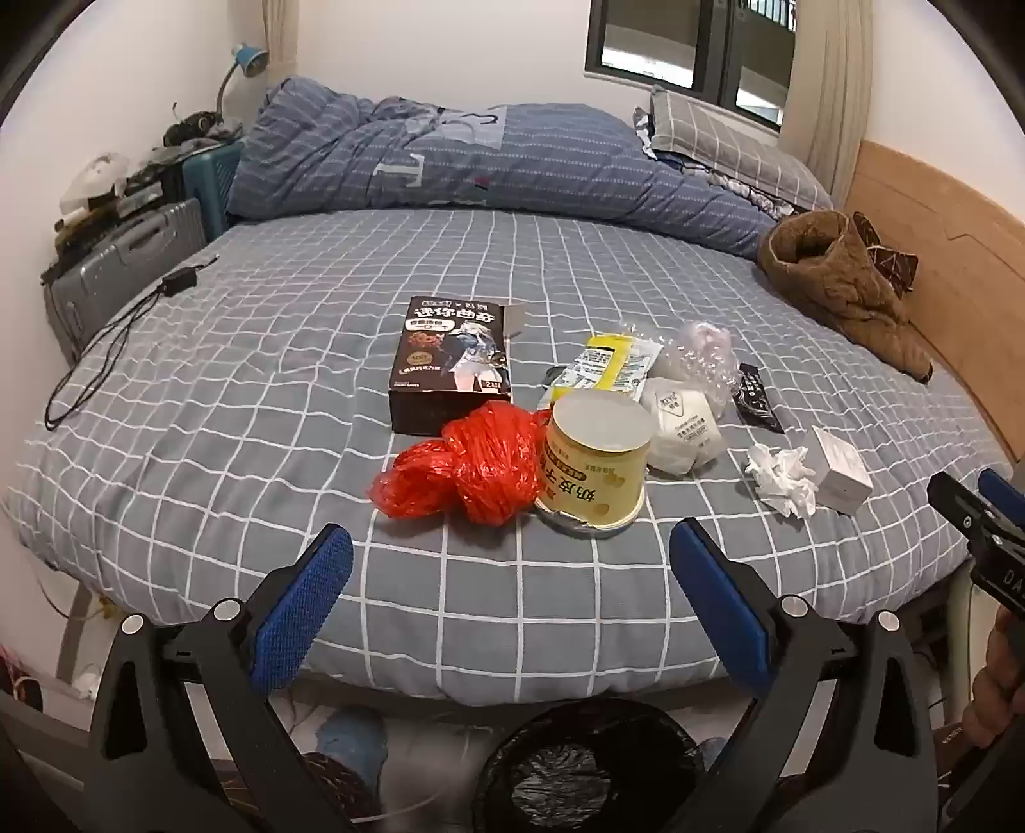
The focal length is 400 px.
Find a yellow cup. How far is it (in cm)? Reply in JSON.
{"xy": [593, 465], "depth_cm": 22.4}
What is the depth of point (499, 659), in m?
0.207
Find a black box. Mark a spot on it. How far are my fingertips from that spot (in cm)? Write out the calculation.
Where the fingertips would meet: at (508, 524), depth ≈ 13.1 cm
Black box: at (452, 362), depth ≈ 30.1 cm
Forward = object depth − fingertip depth = 30.1 − 13.1 = 17.0 cm
Right of the fingertips ≈ -4.3 cm
Down from the fingertips ≈ -8.0 cm
Total distance = √(forward² + right² + down²) = √(17.0² + (-4.3)² + (-8.0)²) = 19.3 cm
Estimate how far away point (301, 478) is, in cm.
26.2
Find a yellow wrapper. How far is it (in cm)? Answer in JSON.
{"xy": [606, 366], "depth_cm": 35.6}
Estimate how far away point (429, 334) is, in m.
0.327
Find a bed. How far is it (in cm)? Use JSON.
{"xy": [257, 359], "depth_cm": 36.0}
